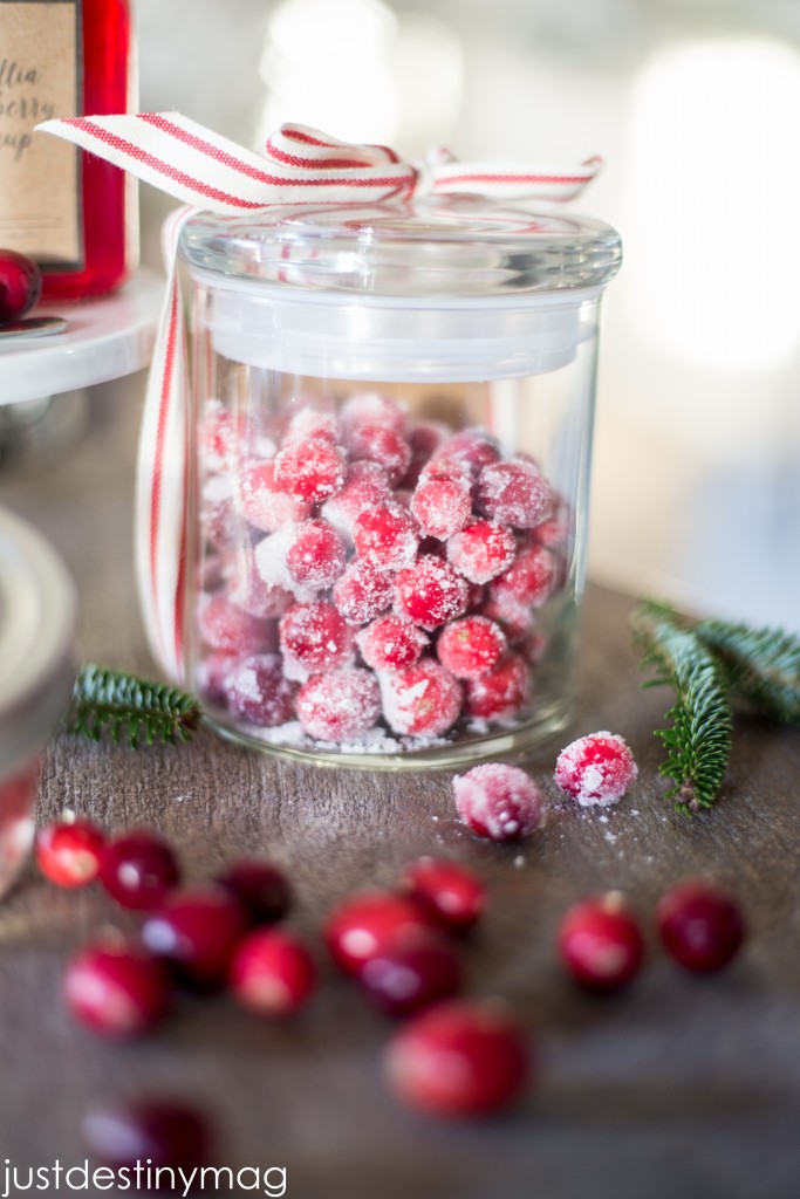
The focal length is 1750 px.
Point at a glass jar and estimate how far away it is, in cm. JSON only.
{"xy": [390, 475], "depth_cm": 35.3}
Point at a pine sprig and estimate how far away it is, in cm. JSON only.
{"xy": [690, 705], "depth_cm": 36.5}
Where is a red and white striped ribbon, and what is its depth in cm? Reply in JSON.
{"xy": [244, 194], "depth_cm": 35.4}
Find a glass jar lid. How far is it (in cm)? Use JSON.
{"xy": [407, 249], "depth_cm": 33.8}
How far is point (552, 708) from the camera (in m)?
0.39
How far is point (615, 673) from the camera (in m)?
0.42
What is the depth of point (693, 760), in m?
0.35
